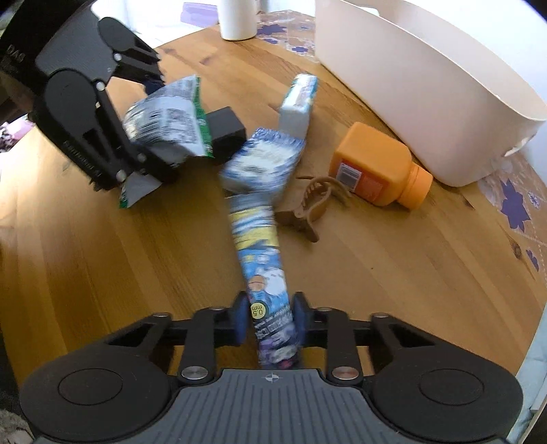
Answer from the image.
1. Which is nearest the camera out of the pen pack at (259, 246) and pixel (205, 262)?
pen pack at (259, 246)
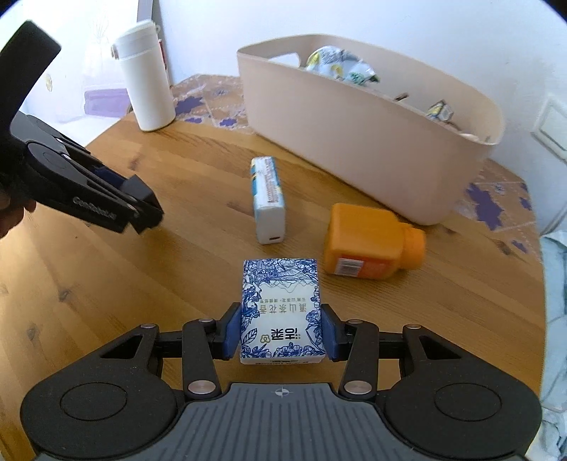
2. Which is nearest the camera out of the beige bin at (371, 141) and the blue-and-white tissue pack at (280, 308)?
blue-and-white tissue pack
